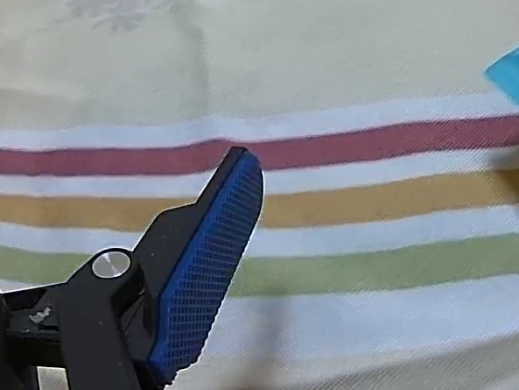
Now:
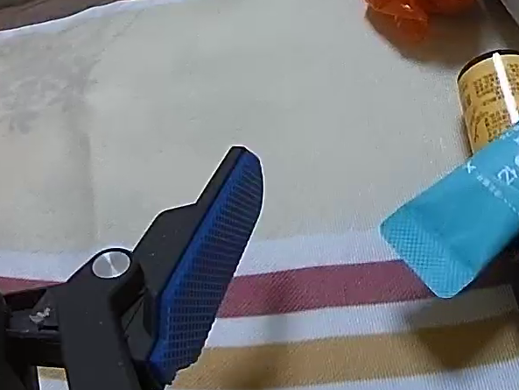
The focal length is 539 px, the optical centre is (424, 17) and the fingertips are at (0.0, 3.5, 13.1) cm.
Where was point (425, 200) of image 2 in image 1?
out of view
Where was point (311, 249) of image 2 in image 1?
[407, 108]
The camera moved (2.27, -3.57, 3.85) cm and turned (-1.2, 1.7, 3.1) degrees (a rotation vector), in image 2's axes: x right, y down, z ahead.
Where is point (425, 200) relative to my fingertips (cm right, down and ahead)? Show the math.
Same point in image 1: out of view, so can't triangulate
Depth ≈ 11.4 cm
Right of the camera = (x − centre x) × depth ÷ focal length = (425 − 424) × 11.4 ÷ 539 = 0.0 cm
Down from the camera = (y − centre y) × depth ÷ focal length = (200 − 17) × 11.4 ÷ 539 = 3.9 cm
Offset = (right, down, depth) − fingertips = (0.0, 3.9, 11.4) − (0.0, 3.5, 13.1) = (0.0, 0.4, -1.7) cm
If I closed now, would that point be between the fingertips? yes
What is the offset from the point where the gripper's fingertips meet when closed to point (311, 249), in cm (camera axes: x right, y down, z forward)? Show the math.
Same point in image 1: (407, 108)
Lens distortion: too large to triangulate
Depth ≈ 13.2 cm
Right of the camera ≈ -3.0 cm
Down from the camera ≈ 6.2 cm
Offset = (right, down, depth) − fingertips = (-3.0, 6.2, 13.2) − (0.0, 3.5, 13.1) = (-3.0, 2.7, 0.1) cm
If I closed now, would that point be between the fingertips? no
